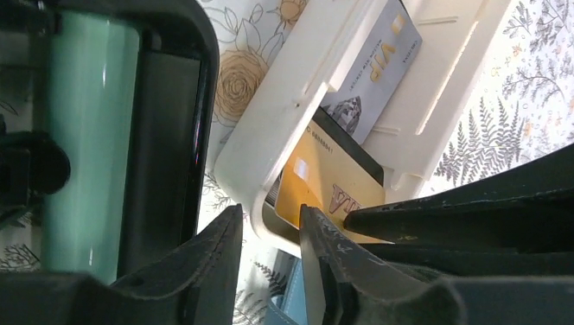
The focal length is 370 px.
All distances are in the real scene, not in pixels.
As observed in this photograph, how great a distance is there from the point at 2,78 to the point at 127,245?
0.273 ft

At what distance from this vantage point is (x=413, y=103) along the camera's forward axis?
0.237m

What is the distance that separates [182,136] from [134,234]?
0.130ft

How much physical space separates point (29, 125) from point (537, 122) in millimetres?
477

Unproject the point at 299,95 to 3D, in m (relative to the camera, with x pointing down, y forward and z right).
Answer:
(-0.029, 0.165, 0.005)

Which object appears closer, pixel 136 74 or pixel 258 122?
pixel 136 74

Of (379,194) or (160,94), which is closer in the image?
(160,94)

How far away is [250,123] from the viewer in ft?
0.618

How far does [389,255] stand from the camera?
0.495ft

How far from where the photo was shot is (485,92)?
1.142ft

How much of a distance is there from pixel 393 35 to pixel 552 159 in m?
0.134

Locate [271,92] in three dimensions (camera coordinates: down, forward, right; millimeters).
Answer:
(-35, 188, -8)

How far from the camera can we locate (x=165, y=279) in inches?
2.85

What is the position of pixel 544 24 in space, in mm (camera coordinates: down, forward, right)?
(-142, 387, 264)

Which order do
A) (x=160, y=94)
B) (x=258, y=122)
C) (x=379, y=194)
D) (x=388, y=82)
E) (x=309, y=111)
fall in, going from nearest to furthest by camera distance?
(x=160, y=94)
(x=309, y=111)
(x=258, y=122)
(x=379, y=194)
(x=388, y=82)

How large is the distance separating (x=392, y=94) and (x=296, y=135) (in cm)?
12.5

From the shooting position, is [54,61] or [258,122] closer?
[54,61]

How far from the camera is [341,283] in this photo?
0.071 metres

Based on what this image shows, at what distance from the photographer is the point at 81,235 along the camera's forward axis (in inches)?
5.36

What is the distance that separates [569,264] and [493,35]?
0.513 ft

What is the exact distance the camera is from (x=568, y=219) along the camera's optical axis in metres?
0.131

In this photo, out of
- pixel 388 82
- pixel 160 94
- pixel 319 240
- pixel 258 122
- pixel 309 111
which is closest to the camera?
pixel 319 240

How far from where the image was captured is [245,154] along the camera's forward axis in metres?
0.174
